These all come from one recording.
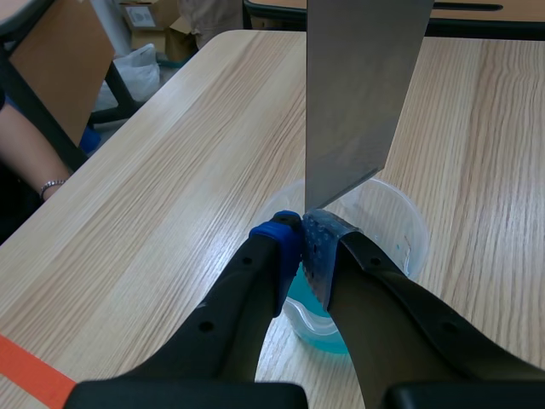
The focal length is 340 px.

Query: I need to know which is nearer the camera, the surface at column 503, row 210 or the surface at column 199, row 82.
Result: the surface at column 503, row 210
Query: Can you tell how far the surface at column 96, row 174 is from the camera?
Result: 38.2 cm
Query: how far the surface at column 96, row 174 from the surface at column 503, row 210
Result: 41.0 cm
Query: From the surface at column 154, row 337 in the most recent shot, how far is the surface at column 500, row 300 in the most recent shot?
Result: 25.0 cm
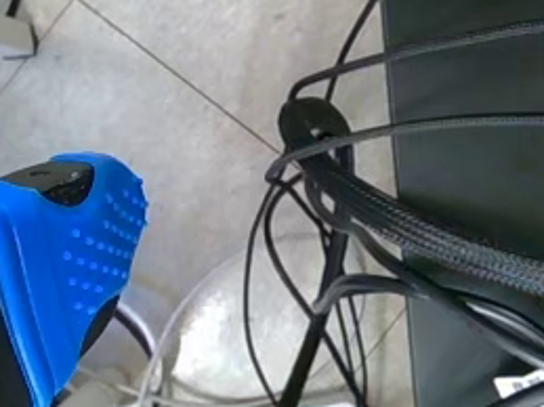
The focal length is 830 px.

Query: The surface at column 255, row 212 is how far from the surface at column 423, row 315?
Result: 50.9 cm
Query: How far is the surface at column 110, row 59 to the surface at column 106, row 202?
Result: 77.2 cm
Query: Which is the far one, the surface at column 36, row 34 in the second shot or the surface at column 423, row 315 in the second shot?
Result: the surface at column 36, row 34 in the second shot
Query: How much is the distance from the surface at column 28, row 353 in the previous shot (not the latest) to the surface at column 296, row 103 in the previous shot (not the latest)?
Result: 35.9 cm
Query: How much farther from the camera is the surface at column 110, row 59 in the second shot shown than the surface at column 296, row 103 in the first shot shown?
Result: 44.6 cm
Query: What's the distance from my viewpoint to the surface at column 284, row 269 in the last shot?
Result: 83.2 cm
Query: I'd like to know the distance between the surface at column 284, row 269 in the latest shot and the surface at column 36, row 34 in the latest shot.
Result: 34.1 cm
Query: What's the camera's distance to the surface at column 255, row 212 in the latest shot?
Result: 84.6 cm
